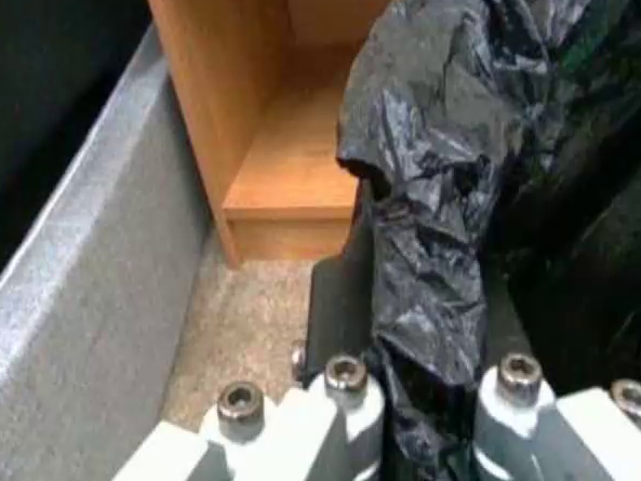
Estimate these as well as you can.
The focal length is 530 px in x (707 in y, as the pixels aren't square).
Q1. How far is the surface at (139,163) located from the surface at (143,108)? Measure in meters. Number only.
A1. 0.047

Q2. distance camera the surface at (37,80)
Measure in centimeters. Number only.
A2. 43.7

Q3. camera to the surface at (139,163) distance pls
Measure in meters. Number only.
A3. 0.491

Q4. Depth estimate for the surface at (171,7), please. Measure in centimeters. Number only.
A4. 48.7

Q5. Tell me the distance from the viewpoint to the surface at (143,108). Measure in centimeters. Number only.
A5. 51.3

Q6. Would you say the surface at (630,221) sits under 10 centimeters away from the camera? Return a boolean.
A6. False

